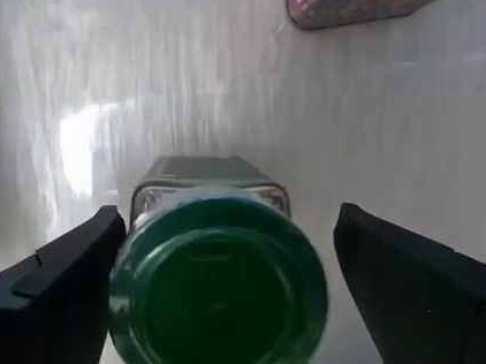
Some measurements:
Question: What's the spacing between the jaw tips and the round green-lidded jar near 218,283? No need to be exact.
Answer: About 2 in straight-line.

